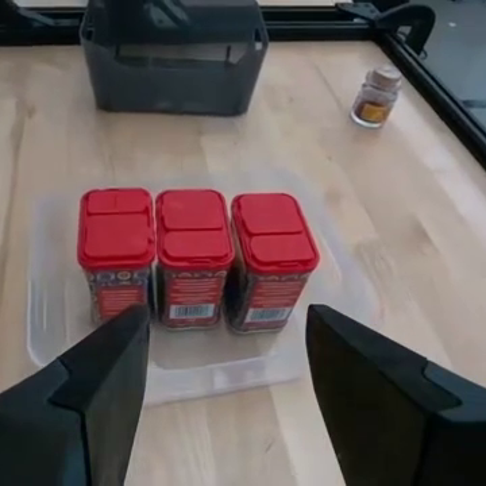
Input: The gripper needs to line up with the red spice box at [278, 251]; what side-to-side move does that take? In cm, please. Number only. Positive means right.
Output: +4.7
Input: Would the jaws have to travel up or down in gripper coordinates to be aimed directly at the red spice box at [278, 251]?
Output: down
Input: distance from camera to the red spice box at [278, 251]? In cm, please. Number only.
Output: 26.8
